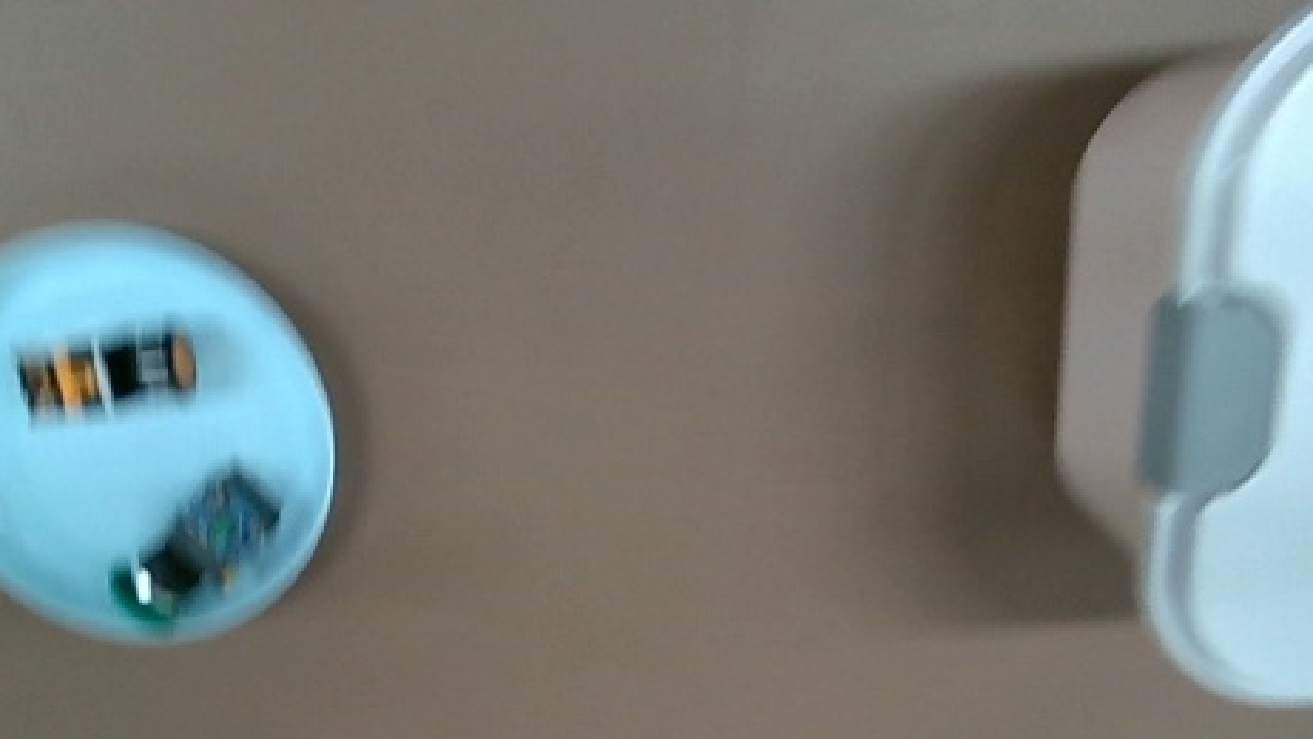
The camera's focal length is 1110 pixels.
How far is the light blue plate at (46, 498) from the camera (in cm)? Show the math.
True size ~ 18.7 cm
Opposite edges: (125, 225), (125, 640)
Apparent size = 640 - 225 = 415 px
Depth = focal length * true size / apparent size = 1110 * 18.7 / 415 = 50.0 cm
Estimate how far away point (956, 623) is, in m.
0.543
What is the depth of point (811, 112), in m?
0.457
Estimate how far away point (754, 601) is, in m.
0.538
